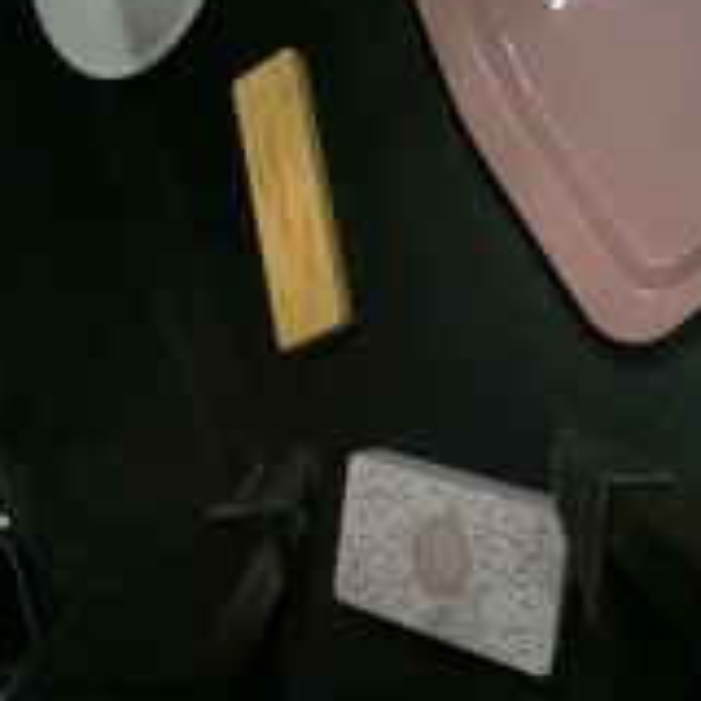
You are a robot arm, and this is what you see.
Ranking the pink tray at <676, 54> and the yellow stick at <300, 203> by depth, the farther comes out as the yellow stick.
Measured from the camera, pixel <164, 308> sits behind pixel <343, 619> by 4.1 cm.
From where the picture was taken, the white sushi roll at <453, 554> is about 20.1 cm away.
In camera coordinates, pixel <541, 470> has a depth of 20.8 cm.
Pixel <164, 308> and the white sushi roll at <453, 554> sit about 14.0 cm from each other.
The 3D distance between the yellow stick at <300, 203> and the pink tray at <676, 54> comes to 12.2 cm.
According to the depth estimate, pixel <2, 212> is 32.4 cm from the camera.
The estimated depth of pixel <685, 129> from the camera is 19.1 cm.
